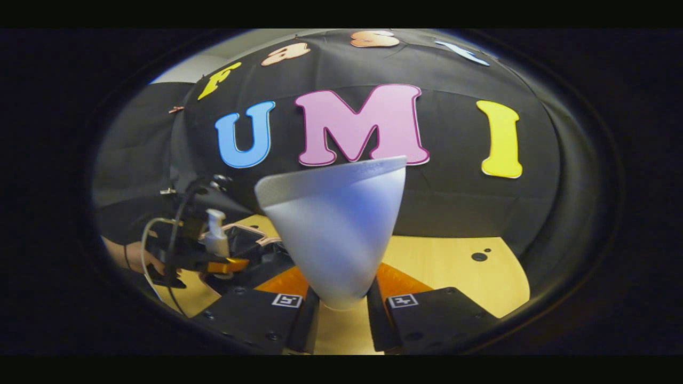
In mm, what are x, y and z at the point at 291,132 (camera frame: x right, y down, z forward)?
(-166, -238, 502)

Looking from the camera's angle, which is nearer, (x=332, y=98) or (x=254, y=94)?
(x=332, y=98)

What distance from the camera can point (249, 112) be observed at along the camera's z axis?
0.52 metres

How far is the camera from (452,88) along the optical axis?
31.2 cm

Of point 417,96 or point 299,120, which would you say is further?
point 299,120

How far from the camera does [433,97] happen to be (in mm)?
344

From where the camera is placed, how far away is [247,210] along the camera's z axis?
28.15 inches

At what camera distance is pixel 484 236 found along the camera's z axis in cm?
41.8

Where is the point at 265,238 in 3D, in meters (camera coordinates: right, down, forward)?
(-0.236, 0.146, 0.469)

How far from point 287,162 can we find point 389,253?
0.46m

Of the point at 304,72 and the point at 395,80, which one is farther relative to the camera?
the point at 304,72

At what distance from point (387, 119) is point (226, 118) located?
64.3 cm

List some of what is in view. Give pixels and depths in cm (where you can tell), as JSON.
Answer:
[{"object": "white squeeze tube", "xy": [334, 229]}, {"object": "cable", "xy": [143, 244]}, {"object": "suitcase", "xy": [251, 240], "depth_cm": 45.0}, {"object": "pump bottle", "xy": [216, 240]}]

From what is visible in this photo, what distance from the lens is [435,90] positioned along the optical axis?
0.33 m

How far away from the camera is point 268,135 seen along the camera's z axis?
0.53 meters

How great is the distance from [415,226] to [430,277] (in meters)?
0.20

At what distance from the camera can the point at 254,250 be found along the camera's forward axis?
40.1 centimetres

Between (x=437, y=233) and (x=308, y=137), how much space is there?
1.759 ft
